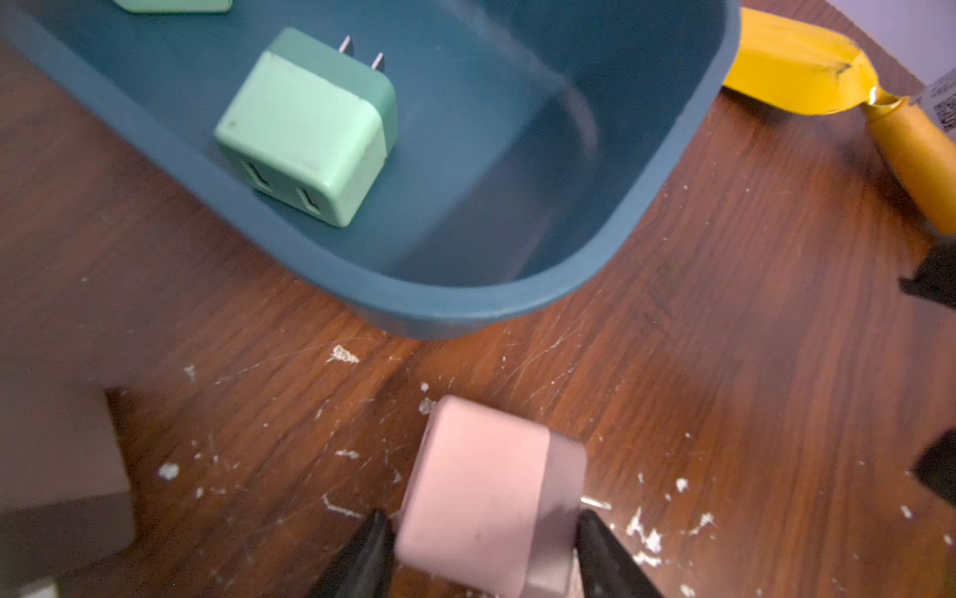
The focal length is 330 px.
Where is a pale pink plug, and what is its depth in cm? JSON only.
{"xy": [496, 484], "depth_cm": 8.5}
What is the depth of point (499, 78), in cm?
15.3
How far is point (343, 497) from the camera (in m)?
0.10
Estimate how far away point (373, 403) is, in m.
0.11
